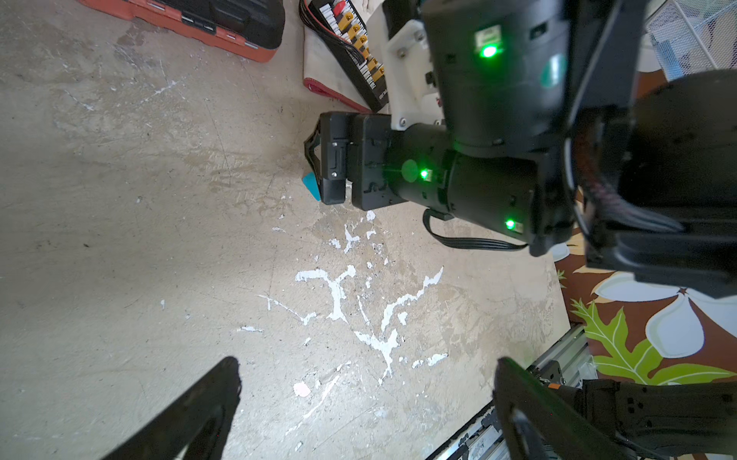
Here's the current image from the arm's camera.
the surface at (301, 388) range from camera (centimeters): 24.3
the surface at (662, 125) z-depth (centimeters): 11.4
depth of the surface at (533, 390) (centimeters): 7.7
